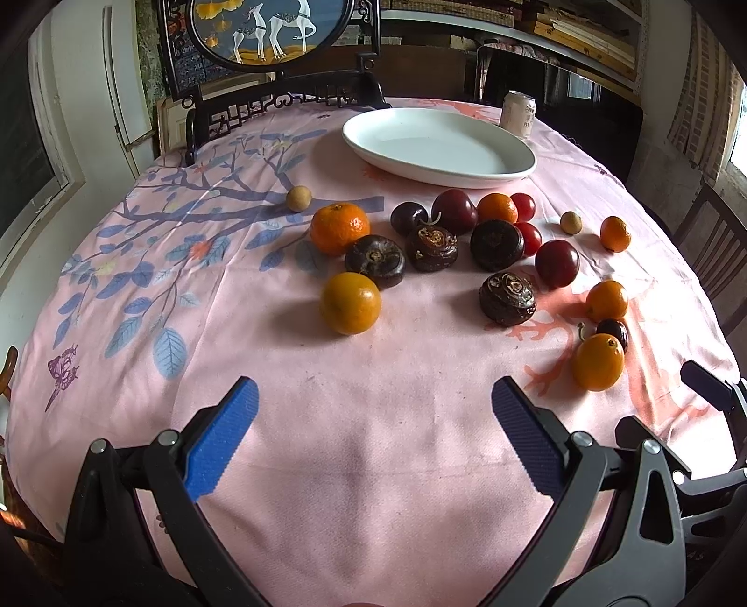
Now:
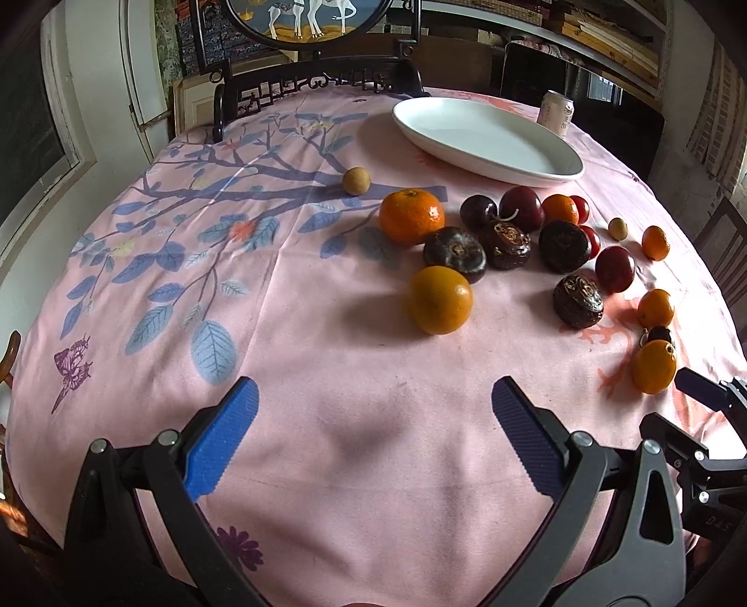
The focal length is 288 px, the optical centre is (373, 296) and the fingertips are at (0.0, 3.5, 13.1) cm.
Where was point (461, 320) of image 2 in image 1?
[366, 321]
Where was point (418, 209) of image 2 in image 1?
[339, 222]
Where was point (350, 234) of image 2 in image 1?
[288, 248]
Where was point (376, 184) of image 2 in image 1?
[319, 199]
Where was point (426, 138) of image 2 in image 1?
[367, 151]
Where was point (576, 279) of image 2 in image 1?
[502, 277]
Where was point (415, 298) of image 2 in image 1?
[325, 303]
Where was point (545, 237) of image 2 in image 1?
[476, 237]
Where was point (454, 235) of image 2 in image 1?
[372, 243]
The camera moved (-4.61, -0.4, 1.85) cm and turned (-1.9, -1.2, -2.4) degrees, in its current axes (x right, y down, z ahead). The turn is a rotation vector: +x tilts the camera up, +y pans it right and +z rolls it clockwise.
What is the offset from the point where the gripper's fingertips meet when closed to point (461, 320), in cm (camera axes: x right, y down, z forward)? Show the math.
Same point in image 1: (366, 321)
Lens distortion: small
Without the rotation = (366, 321) rotated by (1.9, 1.2, 2.4) degrees = (371, 311)
Disparity in x = 371 - 461 = -90 px
Pixels from centre = 371 - 373 = -2 px
Depth = (focal length * move right - pixels from centre * move ahead) / disparity = (288 * (-4.61) - (-2) * 1.85) / (-90) = (-1327.68 - (-3.7)) / (-90) = -1323.98 / (-90) = 14.7 cm
Right of the camera = (x - centre x) * depth / focal length = (461 - 373) * 14.7 / 288 = 4.5 cm
Down from the camera = (y - centre y) * depth / focal length = (320 - 296) * 14.7 / 288 = 1.2 cm
From the fingertips = (right, down, depth) - fingertips = (4.5, 1.2, 14.7) - (0.0, 3.5, 13.1) = (4.5, -2.3, 1.6) cm
Between the fingers? no
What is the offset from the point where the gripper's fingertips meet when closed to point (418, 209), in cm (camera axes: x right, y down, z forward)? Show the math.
Same point in image 1: (339, 222)
Lens distortion: small
Without the rotation = (339, 222) rotated by (1.9, 1.2, 2.4) degrees = (348, 211)
Disparity in x = 348 - 418 = -70 px
Pixels from centre = 348 - 373 = -25 px
Depth = (focal length * move right - pixels from centre * move ahead) / disparity = (288 * (-4.61) - (-25) * 1.85) / (-70) = (-1327.68 - (-46.25)) / (-70) = -1281.43 / (-70) = 18.3 cm
Right of the camera ~ 2.9 cm
Down from the camera ~ -5.8 cm
From the fingertips = (right, down, depth) - fingertips = (2.9, -5.8, 18.3) - (0.0, 3.5, 13.1) = (2.9, -9.3, 5.2) cm
Between the fingers? no
